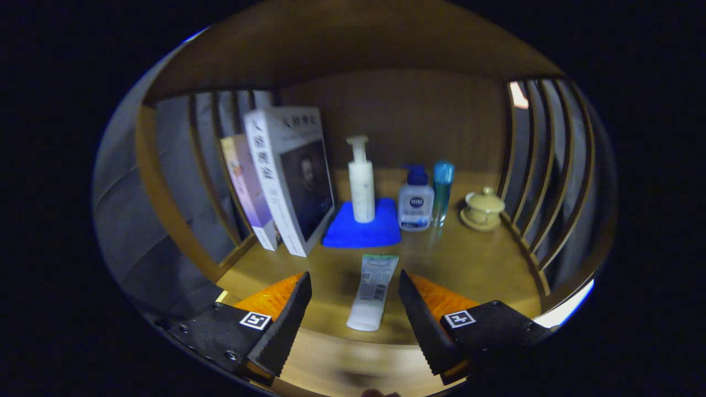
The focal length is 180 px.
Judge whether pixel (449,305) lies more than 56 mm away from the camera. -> Yes.
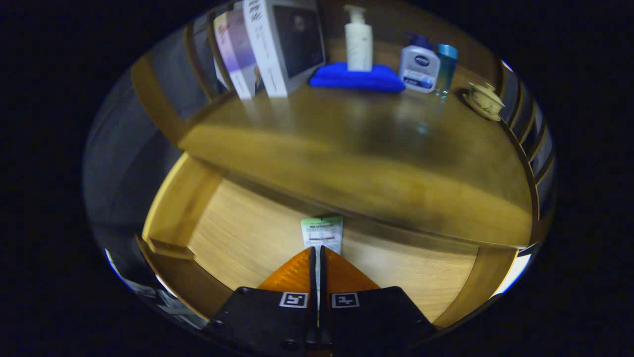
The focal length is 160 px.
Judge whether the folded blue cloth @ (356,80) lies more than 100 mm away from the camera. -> Yes.
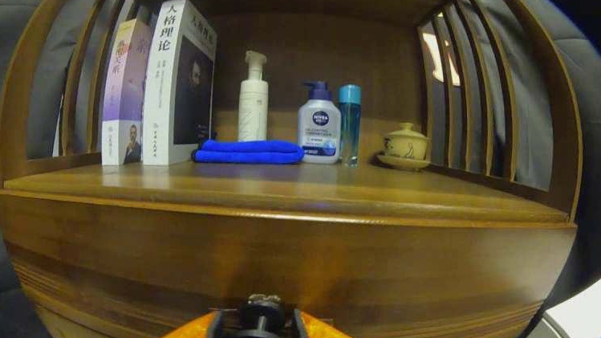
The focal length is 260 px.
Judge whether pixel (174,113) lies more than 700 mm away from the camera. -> No.
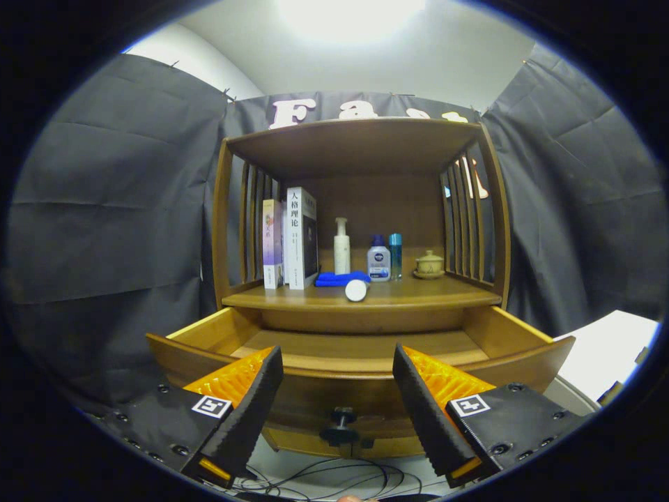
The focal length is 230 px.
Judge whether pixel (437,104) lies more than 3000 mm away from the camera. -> No.
